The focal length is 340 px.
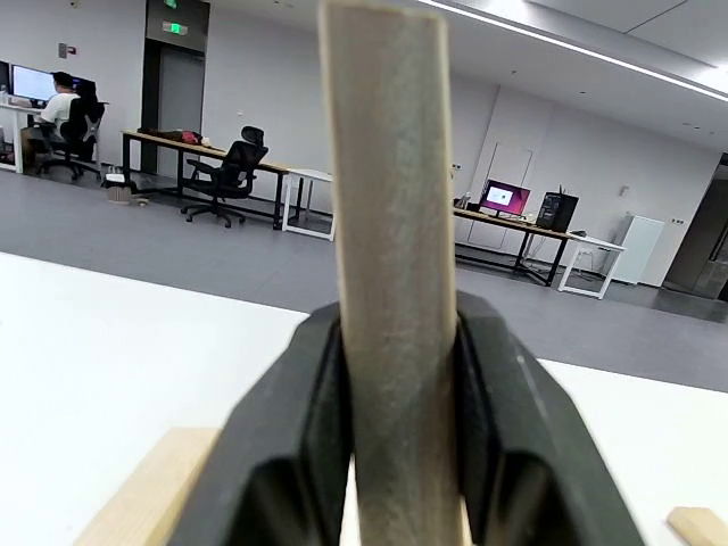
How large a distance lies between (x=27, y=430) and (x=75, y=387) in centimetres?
5.5

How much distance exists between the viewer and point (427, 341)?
0.067m

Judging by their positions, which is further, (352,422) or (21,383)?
(21,383)

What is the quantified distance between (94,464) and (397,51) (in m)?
0.319

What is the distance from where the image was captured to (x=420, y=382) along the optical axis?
0.222 feet

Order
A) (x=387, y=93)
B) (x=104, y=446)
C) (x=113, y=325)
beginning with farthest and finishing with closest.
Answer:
(x=113, y=325), (x=104, y=446), (x=387, y=93)

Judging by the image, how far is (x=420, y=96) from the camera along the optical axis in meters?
0.062

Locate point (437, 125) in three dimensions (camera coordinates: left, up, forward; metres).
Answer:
(-0.011, 0.030, 0.064)

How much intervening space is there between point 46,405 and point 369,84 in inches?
14.43

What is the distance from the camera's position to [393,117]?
61mm

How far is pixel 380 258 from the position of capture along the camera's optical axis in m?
0.065

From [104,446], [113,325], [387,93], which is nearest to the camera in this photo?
[387,93]

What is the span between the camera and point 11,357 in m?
0.312

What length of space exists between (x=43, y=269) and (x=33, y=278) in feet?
0.108

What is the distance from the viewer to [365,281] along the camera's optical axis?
6.6 cm

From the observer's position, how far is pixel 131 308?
0.436 m

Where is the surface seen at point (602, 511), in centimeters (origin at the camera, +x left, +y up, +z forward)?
(-2.8, -2.8, 4.4)

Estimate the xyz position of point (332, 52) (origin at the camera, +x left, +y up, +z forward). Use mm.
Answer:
(8, 41, 60)

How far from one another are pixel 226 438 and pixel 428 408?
0.037 metres

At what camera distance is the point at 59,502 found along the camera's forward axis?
0.697 ft

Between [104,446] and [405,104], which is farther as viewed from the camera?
[104,446]

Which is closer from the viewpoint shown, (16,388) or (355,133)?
(355,133)
